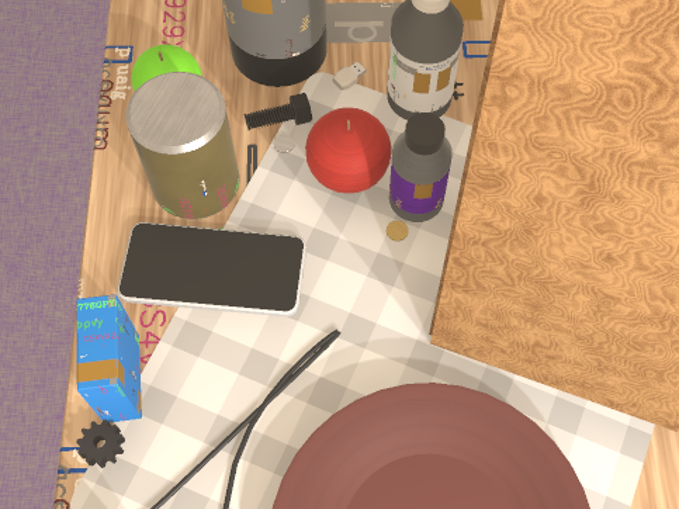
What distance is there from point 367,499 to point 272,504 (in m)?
0.069

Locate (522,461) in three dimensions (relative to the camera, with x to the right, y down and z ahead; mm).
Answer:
(134, 152, 684)

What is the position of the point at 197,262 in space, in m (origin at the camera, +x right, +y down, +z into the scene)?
(-0.114, 0.006, 0.762)

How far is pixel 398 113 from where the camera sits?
82.8 cm

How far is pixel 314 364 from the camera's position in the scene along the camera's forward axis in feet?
2.400

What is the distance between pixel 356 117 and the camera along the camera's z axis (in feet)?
2.477

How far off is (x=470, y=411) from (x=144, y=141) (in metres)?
0.312

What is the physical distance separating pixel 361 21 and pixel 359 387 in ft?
1.168

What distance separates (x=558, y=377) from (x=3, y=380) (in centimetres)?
113.1

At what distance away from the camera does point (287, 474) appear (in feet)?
2.206

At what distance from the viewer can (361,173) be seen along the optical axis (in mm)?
751

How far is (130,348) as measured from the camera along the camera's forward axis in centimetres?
69.9

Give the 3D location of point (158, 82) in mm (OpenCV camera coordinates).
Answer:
(-137, -130, 716)

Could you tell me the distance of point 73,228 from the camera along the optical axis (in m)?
1.690

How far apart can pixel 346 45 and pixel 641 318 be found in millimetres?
417

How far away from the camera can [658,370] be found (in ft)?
2.046

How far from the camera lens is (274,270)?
758mm
